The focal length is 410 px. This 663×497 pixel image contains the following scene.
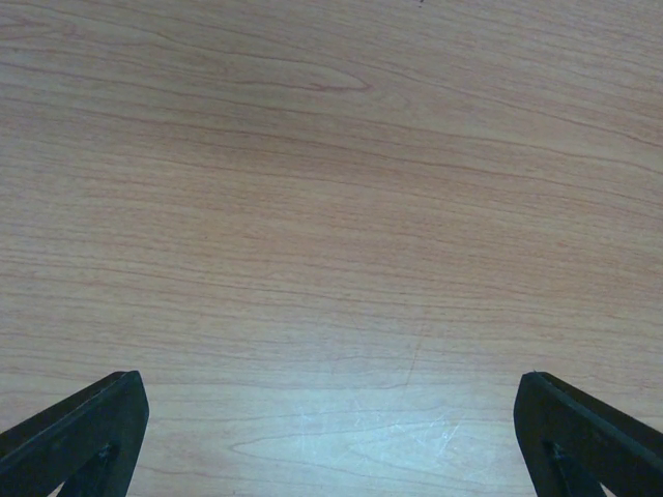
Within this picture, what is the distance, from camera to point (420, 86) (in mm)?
221

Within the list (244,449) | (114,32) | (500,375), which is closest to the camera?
(114,32)

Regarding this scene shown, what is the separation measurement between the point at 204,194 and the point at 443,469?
0.208m

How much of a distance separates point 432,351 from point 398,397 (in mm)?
32

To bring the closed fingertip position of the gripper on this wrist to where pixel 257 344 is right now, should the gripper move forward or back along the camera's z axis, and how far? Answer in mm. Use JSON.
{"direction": "forward", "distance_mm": 121}

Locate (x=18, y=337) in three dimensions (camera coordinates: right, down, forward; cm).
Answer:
(-15.3, 4.3, 19.7)

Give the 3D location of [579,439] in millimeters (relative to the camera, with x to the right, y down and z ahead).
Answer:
(46, 34, 72)

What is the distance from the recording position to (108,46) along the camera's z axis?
0.196 meters

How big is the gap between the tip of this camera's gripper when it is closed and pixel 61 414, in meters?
0.054

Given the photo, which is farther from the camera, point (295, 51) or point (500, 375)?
point (500, 375)

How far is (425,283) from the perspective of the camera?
0.229m

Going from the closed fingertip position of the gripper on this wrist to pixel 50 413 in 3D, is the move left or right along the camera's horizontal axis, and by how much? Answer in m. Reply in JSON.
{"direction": "left", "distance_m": 0.049}

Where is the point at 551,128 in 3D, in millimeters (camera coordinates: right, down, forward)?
(131, -71, 235)

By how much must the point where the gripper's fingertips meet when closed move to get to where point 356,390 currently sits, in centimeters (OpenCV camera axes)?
(1.6, 4.4, 13.1)

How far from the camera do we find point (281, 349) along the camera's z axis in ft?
0.716

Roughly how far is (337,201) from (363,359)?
0.292 ft

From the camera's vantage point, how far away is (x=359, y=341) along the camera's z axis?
8.86 inches

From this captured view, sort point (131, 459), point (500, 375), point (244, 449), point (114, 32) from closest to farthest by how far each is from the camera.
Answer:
1. point (131, 459)
2. point (114, 32)
3. point (244, 449)
4. point (500, 375)

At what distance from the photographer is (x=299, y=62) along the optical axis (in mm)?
211

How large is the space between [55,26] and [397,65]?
170 millimetres

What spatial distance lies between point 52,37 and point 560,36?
0.890ft

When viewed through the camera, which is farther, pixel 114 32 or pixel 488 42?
pixel 488 42

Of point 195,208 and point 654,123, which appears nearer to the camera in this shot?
point 195,208

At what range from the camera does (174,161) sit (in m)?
0.204

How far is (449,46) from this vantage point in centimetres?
22.2

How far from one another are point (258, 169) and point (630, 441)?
0.607 feet

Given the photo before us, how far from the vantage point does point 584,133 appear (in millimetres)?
238
